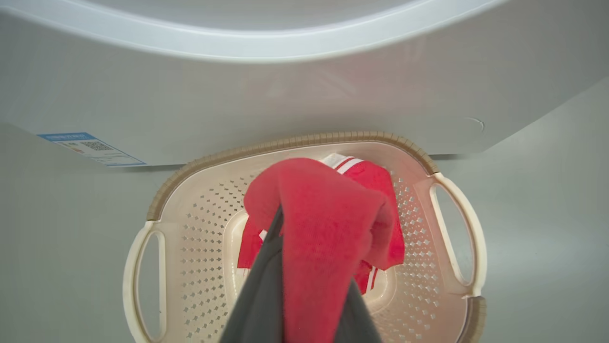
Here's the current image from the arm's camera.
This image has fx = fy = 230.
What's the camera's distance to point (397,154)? Approx. 239 mm
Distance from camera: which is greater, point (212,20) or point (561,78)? Point (561,78)
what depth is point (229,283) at Approx. 299 mm
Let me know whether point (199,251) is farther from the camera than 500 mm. No
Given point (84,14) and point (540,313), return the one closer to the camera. Point (84,14)
